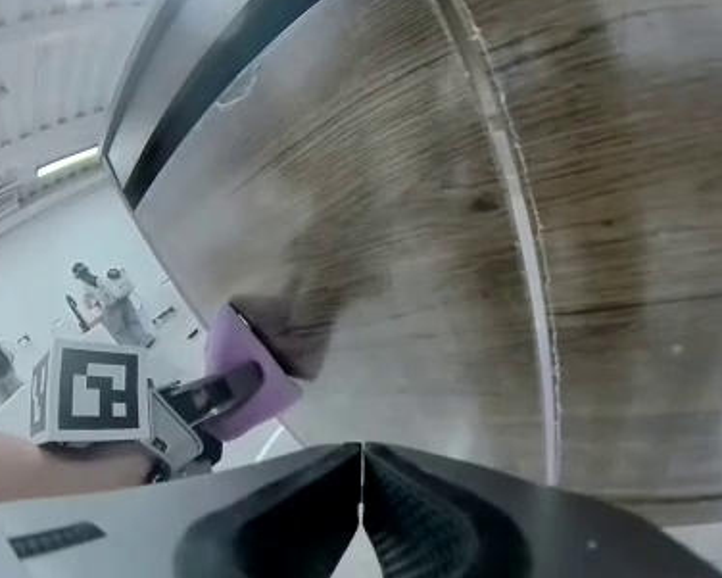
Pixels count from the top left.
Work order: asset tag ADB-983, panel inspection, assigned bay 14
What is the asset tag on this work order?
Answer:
ADB-983
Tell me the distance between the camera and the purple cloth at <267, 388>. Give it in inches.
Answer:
~11.1 inches.
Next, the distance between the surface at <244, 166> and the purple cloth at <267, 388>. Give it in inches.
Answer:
~8.3 inches.
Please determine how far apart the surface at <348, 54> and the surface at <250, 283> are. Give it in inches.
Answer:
~8.1 inches.
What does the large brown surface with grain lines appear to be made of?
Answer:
Wood, or a wood-look material
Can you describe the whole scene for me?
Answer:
A dark gripper with closed jaws points toward a large brown surface with wood-like grain, crossed by a pale strip. On the left, another gripping device with a black-and-white marker holds something purple against the edge of the surface. Behind it is a bright indoor space with a person in the distance.
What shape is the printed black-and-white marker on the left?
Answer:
The marker is square.
